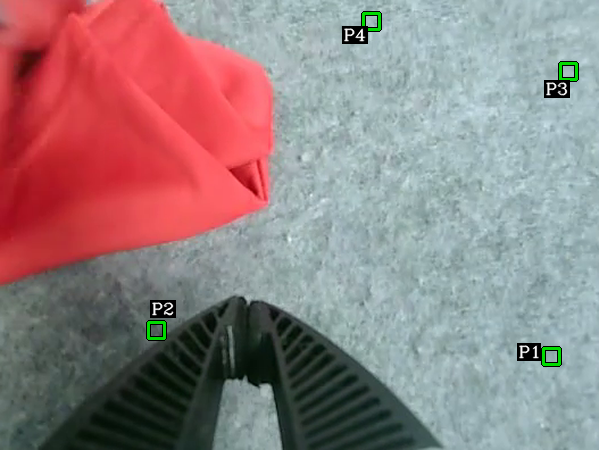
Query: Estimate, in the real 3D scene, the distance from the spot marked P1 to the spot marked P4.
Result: Approximately 16.4 centimetres.
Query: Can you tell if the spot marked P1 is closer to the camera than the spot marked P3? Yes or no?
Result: Yes.
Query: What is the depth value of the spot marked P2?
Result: Approximately 20.3 centimetres.
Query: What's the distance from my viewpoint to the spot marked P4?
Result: Approximately 24.1 centimetres.
